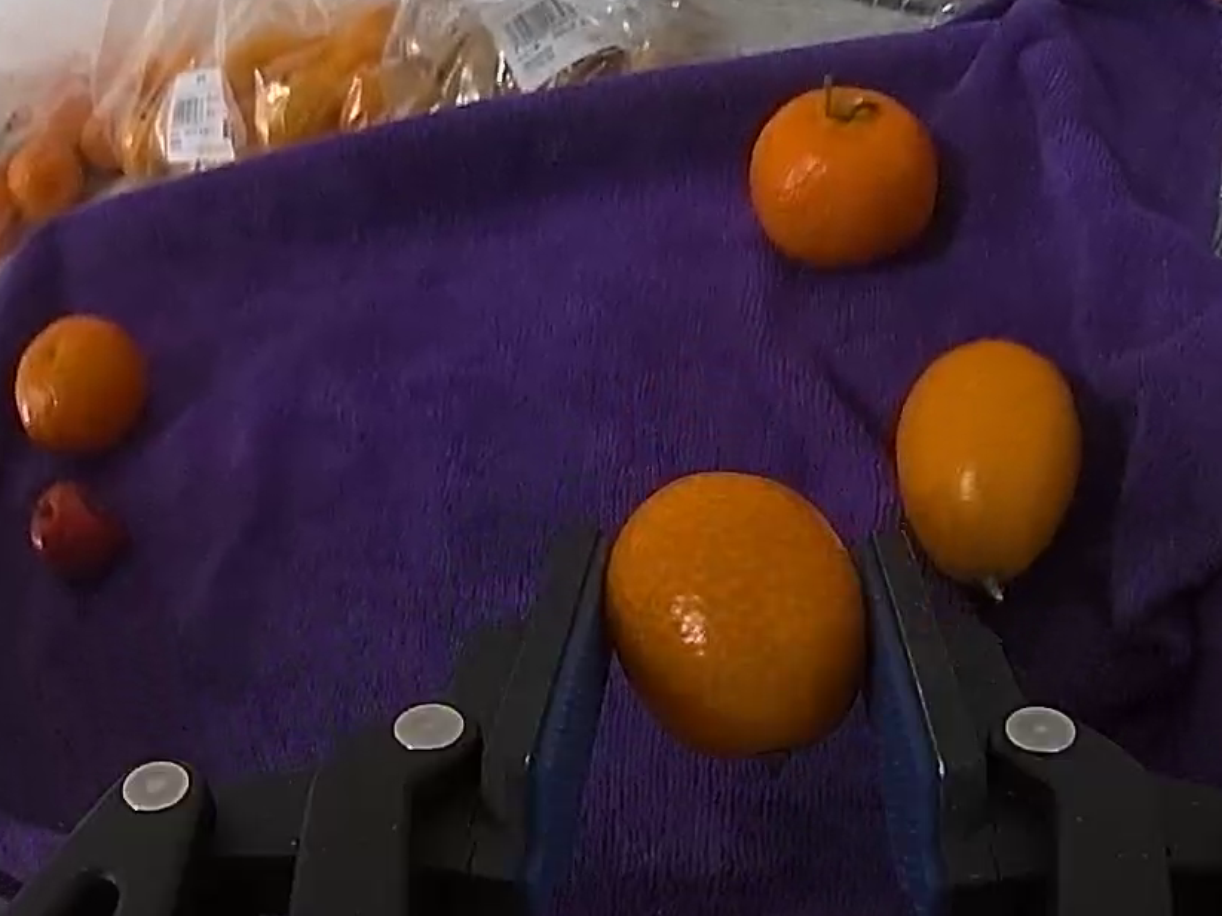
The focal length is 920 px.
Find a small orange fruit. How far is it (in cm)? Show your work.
Location: (845, 167)
Edges: (752, 160), (936, 198)
Apparent span = √((936 - 752)² + (198 - 160)²) = 188 px
True span ≈ 4.2 cm
Distance from the camera = focal length × true span / apparent span = 920 × 4.2 / 188 = 20.6 cm
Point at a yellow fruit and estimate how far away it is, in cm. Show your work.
Location: (985, 422)
Edges: (988, 340), (988, 584)
Apparent span = 584 - 340 = 244 px
True span ≈ 4.0 cm
Distance from the camera = focal length × true span / apparent span = 920 × 4.0 / 244 = 15.1 cm
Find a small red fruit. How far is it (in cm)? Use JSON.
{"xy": [77, 542], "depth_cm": 17.2}
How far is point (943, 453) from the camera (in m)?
0.143
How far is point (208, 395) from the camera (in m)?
0.221
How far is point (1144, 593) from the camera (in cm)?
12.5
